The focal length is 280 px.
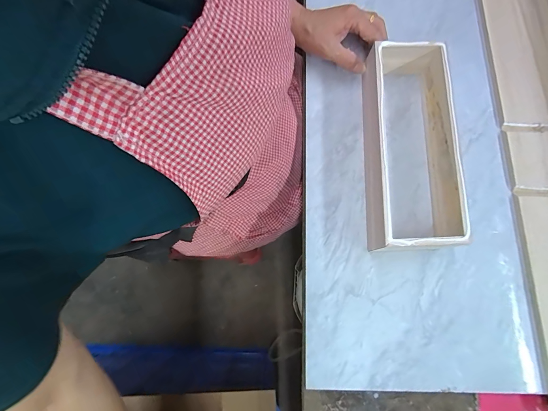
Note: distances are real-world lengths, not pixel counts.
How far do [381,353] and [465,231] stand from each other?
17.6cm

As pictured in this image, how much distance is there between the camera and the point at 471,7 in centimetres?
48.4

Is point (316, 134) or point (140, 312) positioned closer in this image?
point (316, 134)

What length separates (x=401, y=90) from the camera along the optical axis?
44.0 cm

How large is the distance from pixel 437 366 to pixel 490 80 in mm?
434

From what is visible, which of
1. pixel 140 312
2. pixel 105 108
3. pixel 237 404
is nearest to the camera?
pixel 105 108

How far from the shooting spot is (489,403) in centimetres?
34.0

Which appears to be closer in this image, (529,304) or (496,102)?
(529,304)

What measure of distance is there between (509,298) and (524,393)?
109 millimetres

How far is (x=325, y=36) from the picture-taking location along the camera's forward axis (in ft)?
1.283

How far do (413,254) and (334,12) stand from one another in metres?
0.350

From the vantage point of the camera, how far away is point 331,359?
33.7cm

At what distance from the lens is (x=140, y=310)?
0.981m

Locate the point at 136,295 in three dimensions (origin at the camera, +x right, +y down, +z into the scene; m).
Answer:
(-0.495, 0.322, 1.001)

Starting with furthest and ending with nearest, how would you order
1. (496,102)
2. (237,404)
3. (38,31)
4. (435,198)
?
(237,404)
(496,102)
(435,198)
(38,31)

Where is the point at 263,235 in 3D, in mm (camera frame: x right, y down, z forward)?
(-17, 50, 463)

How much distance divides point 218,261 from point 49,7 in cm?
102.1

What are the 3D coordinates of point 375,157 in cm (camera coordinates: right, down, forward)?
(13.1, -6.3, 36.2)

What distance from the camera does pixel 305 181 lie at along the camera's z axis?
0.390 metres

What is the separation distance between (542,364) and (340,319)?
0.833 feet

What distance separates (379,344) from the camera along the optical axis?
1.121ft

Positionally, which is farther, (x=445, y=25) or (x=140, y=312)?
(x=140, y=312)

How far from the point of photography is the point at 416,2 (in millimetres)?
479
